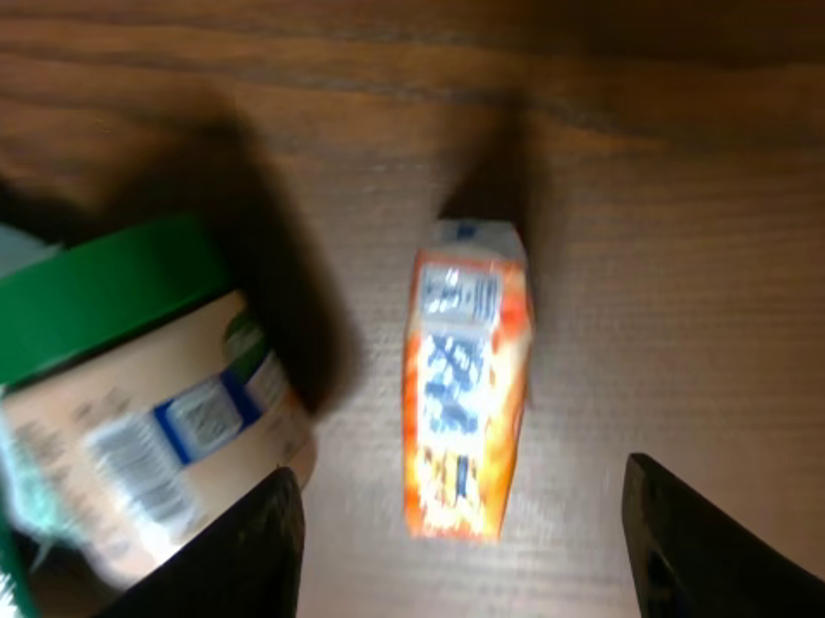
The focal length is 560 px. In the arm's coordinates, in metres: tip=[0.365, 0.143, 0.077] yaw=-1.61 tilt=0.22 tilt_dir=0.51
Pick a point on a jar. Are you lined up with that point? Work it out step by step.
Jar: at (114, 342)
Going straight down, the gripper lands at: (468, 421)
Offset right in the image ≈ -0.083 m
Offset up in the image ≈ 0.018 m
Image right, in the arm's axes = (cos(yaw), sin(yaw)) = (cos(-1.61), sin(-1.61)) = (-0.039, -0.999)
Image up, in the arm's axes = (-sin(yaw), cos(yaw)) = (0.999, -0.039)
Move = offset right * image right + offset up * image up = -0.083 * (-0.039, -0.999) + 0.018 * (0.999, -0.039) = (0.021, 0.082) m
New position = tip + move = (0.365, 0.143) + (0.021, 0.082) = (0.386, 0.225) m
Length of the move = sqrt(0.021^2 + 0.082^2) = 0.085 m
Lined up (within 0.02 m)? 0.085 >= 0.02, so no
